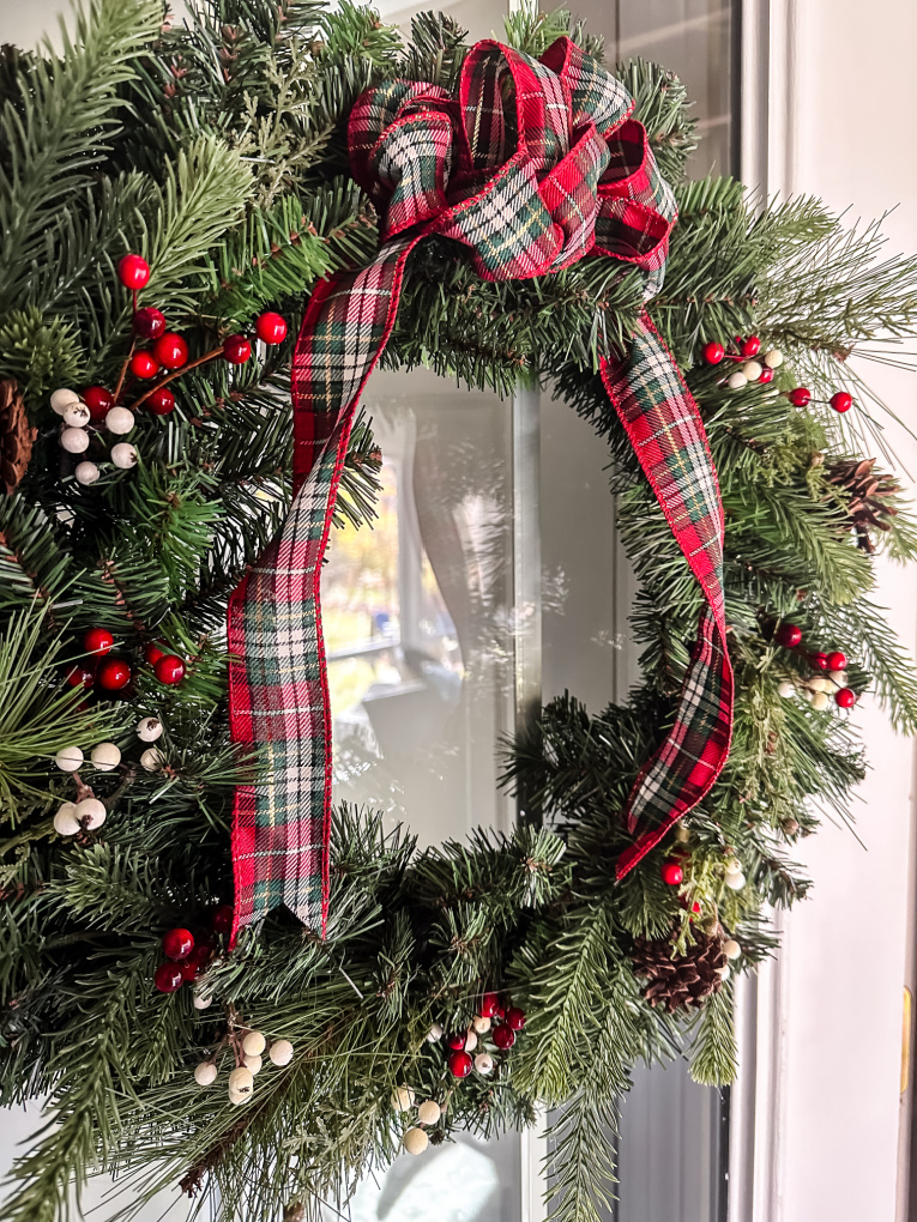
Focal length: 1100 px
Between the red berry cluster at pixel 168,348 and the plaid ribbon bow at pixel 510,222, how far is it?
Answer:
Approximately 17.7 cm.
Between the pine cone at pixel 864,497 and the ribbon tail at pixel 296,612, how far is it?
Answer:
Approximately 36.6 cm.
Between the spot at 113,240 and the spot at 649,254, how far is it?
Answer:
Approximately 26.4 cm.
